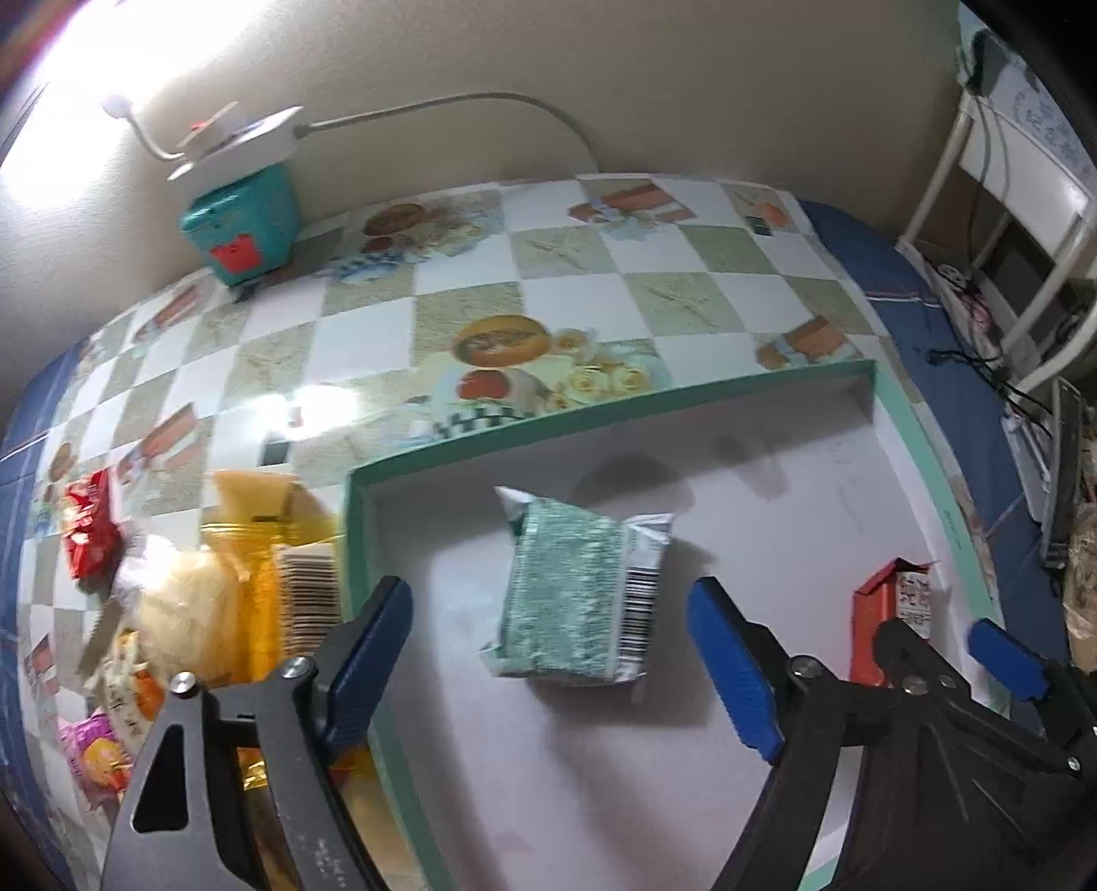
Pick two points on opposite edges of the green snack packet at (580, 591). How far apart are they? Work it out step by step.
True span ≈ 5.0 cm
Edges: (508, 582), (655, 602)
Apparent span = √((655 − 508)² + (602 − 582)²) = 148 px
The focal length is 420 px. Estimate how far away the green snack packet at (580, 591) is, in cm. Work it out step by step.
Distance from the camera = focal length × true span / apparent span = 420 × 5.0 / 148 = 14.2 cm
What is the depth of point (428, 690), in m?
0.14
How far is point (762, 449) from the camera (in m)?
0.20
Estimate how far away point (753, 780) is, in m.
0.13
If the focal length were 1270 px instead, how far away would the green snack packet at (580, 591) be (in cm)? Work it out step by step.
Distance from the camera = focal length × true span / apparent span = 1270 × 5.0 / 148 = 42.9 cm
